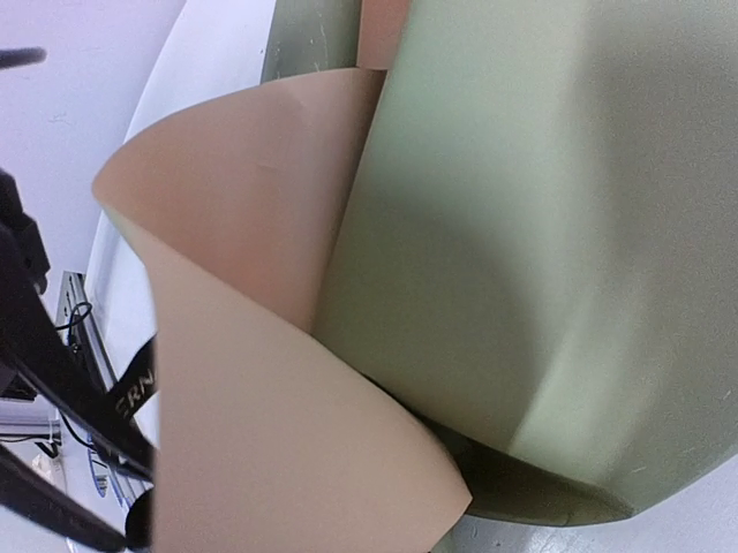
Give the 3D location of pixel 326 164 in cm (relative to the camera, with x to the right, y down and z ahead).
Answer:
(-1.0, -3.3, 11.1)

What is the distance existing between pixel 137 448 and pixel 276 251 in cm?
6.6

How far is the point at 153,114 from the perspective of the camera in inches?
15.98

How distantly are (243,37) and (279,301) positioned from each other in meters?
0.28

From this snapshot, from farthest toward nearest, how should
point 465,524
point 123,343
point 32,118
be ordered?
point 32,118, point 123,343, point 465,524

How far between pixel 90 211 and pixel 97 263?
89mm

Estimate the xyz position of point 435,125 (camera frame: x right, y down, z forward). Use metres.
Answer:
(0.018, -0.036, 0.089)

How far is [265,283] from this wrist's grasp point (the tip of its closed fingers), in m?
0.06

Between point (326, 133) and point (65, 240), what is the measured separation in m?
0.57

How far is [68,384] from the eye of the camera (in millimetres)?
80

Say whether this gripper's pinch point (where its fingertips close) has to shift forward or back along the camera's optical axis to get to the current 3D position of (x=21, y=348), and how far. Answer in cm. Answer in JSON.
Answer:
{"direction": "back", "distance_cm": 2.1}

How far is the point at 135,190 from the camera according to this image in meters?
0.09

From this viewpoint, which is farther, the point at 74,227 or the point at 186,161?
the point at 74,227

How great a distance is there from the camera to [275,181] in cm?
10.5

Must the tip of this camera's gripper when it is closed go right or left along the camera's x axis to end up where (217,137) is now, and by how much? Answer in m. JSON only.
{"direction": "left", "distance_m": 0.040}

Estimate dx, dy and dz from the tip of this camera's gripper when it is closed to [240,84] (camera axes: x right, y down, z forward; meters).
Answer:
(-0.092, -0.195, 0.169)

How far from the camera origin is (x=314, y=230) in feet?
0.36

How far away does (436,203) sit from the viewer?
0.291ft

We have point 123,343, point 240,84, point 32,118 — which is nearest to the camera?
point 240,84

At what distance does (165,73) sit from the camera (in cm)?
41.8

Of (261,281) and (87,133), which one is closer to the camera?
(261,281)

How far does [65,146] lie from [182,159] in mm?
530

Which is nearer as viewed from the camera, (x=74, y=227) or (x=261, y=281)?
(x=261, y=281)

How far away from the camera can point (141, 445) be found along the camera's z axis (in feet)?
0.29

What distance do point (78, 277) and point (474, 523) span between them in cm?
64.3

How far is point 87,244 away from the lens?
1.663 ft

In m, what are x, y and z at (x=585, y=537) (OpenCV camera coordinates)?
(0.068, 0.078, 0.089)
